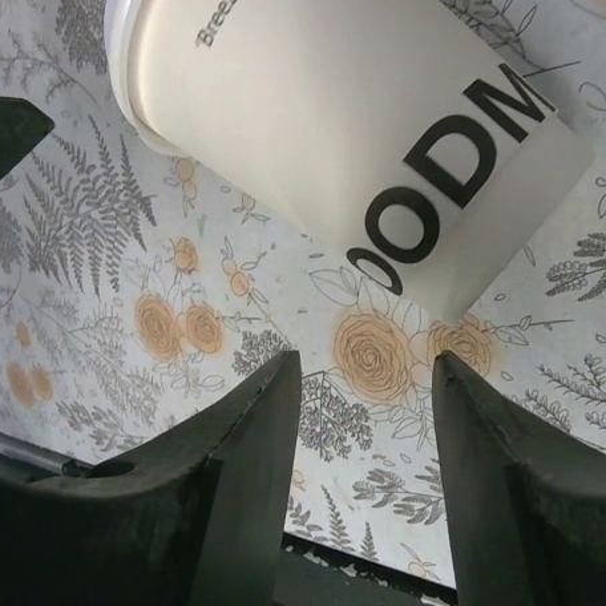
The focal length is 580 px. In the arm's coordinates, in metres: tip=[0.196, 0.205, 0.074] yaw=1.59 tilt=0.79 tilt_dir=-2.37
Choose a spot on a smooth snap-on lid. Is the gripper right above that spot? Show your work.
Smooth snap-on lid: pixel (117, 31)
Spot straight below the gripper: (481, 291)
Error right in the picture ≈ -0.060 m
Error up in the picture ≈ 0.082 m
Picture right, in the arm's axes = (cos(yaw), sin(yaw)) = (cos(1.59), sin(1.59)) = (-0.019, 1.000)
Picture up, in the arm's axes = (-sin(yaw), cos(yaw)) = (-1.000, -0.019)
Move = error right * picture right + error up * picture up = -0.060 * (-0.019, 1.000) + 0.082 * (-1.000, -0.019) = (-0.081, -0.062) m
Goal = tip + move = (0.196, 0.205) + (-0.081, -0.062) = (0.115, 0.143) m
Length of the move = sqrt((-0.081)^2 + (-0.062)^2) = 0.102 m
Lined up (within 0.02 m)? 0.102 >= 0.02, so no
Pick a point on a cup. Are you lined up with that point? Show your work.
Cup: pixel (306, 75)
Spot straight below the gripper: (481, 291)
Error right in the picture ≈ -0.015 m
Error up in the picture ≈ 0.071 m
Picture right, in the arm's axes = (cos(yaw), sin(yaw)) = (cos(1.59), sin(1.59)) = (-0.019, 1.000)
Picture up, in the arm's axes = (-sin(yaw), cos(yaw)) = (-1.000, -0.019)
Move = error right * picture right + error up * picture up = -0.015 * (-0.019, 1.000) + 0.071 * (-1.000, -0.019) = (-0.071, -0.016) m
Goal = tip + move = (0.196, 0.205) + (-0.071, -0.016) = (0.125, 0.189) m
Length of the move = sqrt((-0.071)^2 + (-0.016)^2) = 0.073 m
Lined up (within 0.02 m)? 0.073 >= 0.02, so no
